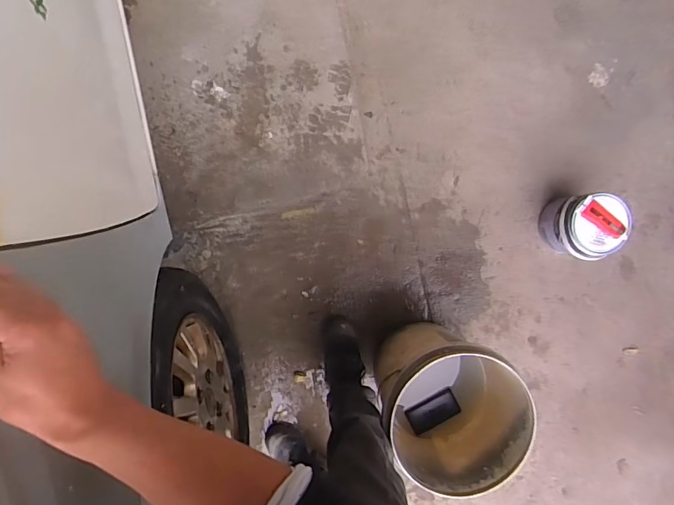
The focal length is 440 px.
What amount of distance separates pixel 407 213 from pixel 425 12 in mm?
525

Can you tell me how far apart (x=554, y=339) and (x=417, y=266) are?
437mm

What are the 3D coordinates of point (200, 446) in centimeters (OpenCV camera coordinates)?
(-10.6, 15.0, 34.1)

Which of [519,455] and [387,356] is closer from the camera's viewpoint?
[519,455]

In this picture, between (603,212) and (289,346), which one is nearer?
(603,212)

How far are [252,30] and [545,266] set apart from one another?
3.260ft

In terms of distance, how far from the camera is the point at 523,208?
1194 mm

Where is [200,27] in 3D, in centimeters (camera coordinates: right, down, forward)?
(-34.0, -56.2, 110.2)

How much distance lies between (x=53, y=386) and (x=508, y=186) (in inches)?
46.54

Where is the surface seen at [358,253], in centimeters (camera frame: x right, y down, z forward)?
(6.0, 0.3, 121.5)

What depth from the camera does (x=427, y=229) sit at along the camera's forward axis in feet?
3.983

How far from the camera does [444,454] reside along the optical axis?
3.660 feet

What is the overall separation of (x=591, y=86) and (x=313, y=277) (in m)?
0.919

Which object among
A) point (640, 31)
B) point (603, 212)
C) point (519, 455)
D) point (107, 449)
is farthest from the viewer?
point (640, 31)

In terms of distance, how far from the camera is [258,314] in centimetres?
123.2

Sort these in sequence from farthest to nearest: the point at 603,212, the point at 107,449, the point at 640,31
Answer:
the point at 640,31 > the point at 603,212 > the point at 107,449

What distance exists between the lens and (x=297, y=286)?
1.221 metres

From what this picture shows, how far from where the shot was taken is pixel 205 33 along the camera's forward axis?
3.630 feet

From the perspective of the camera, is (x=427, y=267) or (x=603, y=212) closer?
(x=603, y=212)

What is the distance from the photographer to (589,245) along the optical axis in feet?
3.534

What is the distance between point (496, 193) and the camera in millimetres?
1271

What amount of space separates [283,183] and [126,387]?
748mm

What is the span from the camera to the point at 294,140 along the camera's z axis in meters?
1.172
